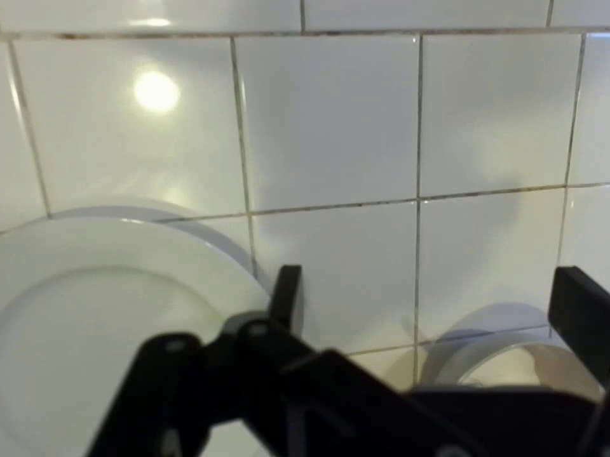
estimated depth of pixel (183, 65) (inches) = 10.4
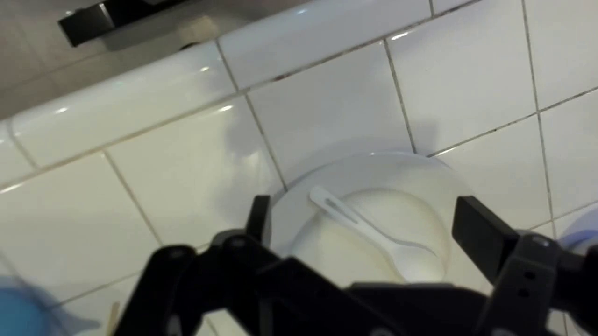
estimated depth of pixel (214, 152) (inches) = 10.3
